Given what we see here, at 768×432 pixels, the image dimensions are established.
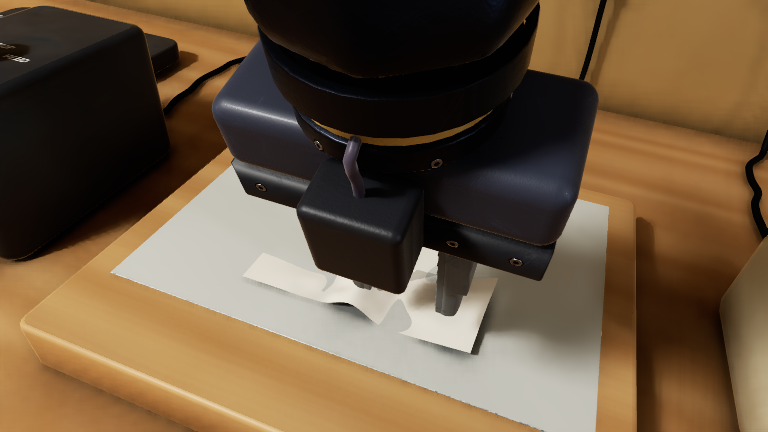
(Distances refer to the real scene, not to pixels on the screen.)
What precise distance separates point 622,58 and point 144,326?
0.524 meters

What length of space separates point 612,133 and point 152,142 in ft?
1.491

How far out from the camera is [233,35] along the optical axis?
27.37 inches

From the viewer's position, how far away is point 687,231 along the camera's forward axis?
427 mm

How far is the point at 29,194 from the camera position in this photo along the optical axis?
0.344m

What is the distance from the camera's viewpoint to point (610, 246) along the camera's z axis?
35.3 centimetres

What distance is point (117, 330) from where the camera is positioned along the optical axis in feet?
0.906

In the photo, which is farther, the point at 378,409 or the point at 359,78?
the point at 378,409

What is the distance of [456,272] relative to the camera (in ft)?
0.691

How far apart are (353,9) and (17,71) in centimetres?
33.1

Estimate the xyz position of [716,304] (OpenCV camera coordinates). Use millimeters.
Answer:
(236, 63, 365)

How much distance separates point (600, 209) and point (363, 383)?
0.229m

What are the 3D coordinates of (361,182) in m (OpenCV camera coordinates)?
(-0.006, -0.009, 0.137)

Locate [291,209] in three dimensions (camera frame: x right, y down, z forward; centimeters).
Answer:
(-6.5, -0.5, 36.2)

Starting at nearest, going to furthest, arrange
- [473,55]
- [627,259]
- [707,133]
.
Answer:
[473,55] → [627,259] → [707,133]

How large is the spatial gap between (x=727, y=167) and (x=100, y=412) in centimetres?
56.5

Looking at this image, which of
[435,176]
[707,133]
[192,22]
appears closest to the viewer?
[435,176]

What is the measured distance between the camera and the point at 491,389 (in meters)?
0.261

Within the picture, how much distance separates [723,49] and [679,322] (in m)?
0.320

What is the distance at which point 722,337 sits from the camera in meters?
0.342

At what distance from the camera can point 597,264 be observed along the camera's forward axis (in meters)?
0.337

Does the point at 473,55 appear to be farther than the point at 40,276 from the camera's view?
No

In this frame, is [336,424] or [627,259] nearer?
[336,424]
